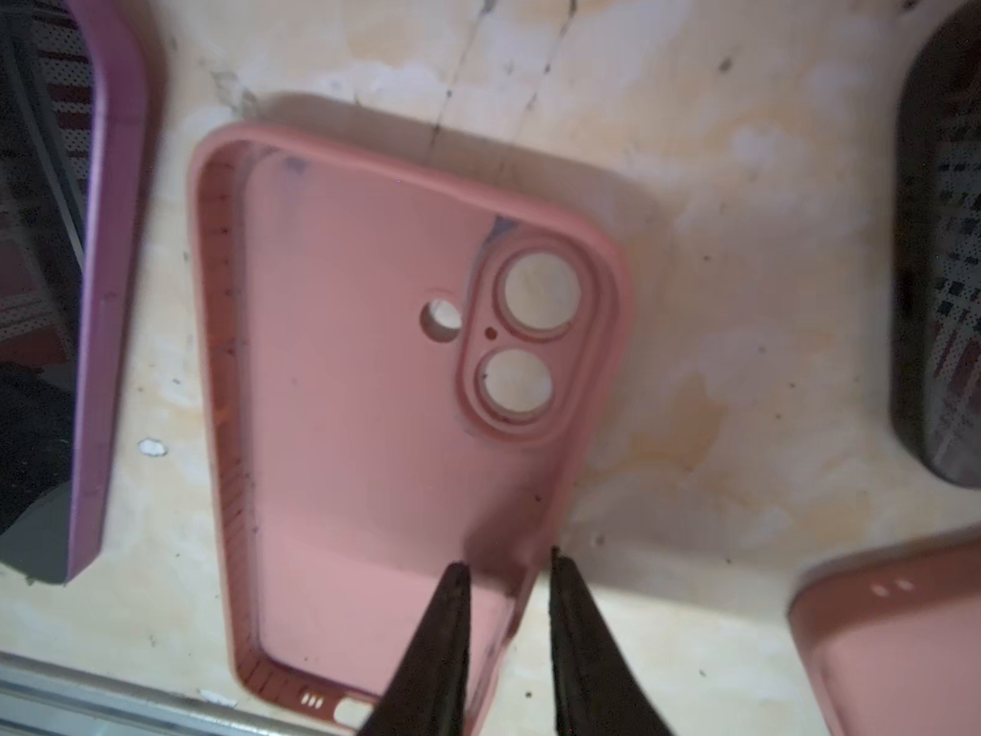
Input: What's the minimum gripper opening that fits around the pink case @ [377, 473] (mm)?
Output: 80 millimeters.
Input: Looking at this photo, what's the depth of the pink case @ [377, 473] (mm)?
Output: 92 millimeters.
